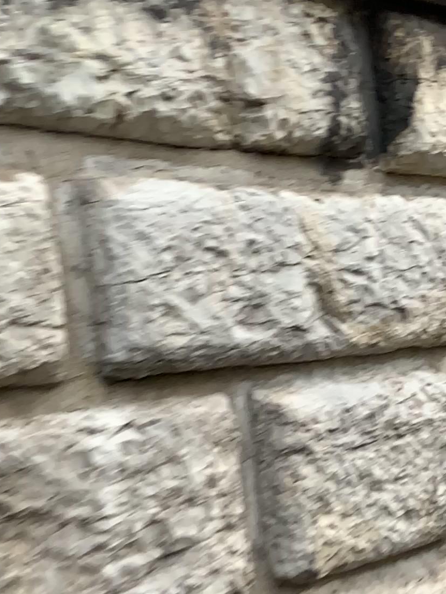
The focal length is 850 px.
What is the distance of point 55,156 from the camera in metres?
1.53

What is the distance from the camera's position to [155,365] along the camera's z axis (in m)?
1.56

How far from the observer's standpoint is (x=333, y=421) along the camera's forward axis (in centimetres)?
169

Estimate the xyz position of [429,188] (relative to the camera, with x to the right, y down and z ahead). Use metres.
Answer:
(0.52, -0.27, 2.13)

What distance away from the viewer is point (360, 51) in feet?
6.34

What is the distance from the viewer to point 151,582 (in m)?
1.44

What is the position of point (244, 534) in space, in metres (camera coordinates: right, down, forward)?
(0.04, 0.44, 1.56)

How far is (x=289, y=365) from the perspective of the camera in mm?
1772

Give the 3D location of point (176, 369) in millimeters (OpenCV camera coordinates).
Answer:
(-88, 137, 1607)

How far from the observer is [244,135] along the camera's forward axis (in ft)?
5.73

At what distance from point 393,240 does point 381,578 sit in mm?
741

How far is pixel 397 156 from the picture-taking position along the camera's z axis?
6.49 ft

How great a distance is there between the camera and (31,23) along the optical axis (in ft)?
4.79

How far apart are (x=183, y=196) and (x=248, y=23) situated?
42 cm
